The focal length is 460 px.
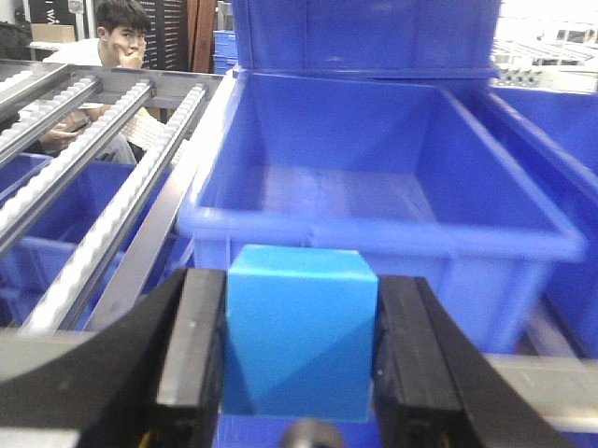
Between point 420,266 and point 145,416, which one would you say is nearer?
point 145,416

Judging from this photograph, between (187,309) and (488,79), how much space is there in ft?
2.765

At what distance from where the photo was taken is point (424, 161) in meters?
0.773

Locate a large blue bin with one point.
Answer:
(374, 200)

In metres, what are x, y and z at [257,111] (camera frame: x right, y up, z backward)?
(-0.050, 0.157, -0.783)

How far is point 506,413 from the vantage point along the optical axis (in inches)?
2.67

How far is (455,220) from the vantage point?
24.83 inches

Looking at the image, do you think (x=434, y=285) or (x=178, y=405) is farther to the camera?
(x=434, y=285)

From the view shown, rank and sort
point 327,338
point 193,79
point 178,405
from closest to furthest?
point 178,405
point 327,338
point 193,79

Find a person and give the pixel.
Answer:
[117,38]

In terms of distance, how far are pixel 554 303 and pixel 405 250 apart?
27.3 centimetres

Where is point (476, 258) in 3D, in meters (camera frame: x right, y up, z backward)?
(0.168, -0.048, -0.410)

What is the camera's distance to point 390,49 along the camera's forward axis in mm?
804

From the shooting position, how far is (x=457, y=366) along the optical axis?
8.1 cm

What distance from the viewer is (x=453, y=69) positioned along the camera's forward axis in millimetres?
809

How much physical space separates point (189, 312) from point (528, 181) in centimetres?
47.1

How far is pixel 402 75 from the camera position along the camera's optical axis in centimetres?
81.0

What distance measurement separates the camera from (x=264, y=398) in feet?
0.355

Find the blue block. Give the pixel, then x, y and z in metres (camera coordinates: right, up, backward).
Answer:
[299,330], at (0.003, -0.029, -0.103)

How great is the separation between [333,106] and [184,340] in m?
0.717
